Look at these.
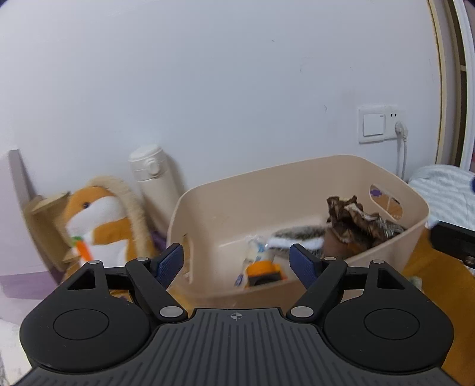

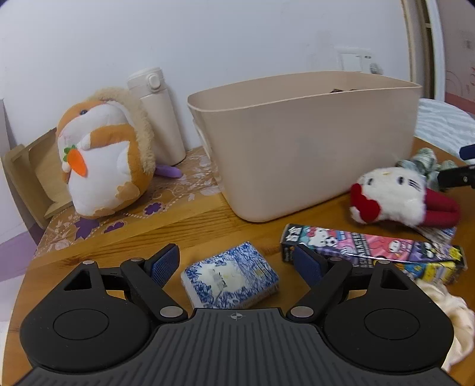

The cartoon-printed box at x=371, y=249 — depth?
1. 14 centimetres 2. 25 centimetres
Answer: 1.
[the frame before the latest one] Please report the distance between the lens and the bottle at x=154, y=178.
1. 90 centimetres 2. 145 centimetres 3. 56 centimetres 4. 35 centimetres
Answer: 4.
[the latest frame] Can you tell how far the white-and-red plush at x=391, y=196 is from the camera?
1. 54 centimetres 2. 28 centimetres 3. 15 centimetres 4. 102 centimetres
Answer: 3.
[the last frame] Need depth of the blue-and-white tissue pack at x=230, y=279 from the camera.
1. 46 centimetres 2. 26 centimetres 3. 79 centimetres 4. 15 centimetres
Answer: 4.
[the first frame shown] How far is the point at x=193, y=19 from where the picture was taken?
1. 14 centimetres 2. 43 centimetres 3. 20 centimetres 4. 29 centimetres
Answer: 4.
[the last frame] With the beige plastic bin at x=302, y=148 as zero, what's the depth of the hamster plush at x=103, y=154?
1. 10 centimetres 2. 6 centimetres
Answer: 2.
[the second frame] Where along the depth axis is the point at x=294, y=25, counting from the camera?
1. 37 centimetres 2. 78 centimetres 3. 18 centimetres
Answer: 1.
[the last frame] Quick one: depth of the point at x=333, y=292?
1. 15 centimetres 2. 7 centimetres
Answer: 2.
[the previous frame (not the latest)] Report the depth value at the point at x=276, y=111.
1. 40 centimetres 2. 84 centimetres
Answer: 1.
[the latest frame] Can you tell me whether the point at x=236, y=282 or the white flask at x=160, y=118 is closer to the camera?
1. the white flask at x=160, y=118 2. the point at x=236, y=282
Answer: 2.
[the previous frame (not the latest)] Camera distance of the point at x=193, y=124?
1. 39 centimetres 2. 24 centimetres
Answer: 1.
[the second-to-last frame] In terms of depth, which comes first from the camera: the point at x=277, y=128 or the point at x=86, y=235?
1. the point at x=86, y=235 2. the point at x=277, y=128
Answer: 1.
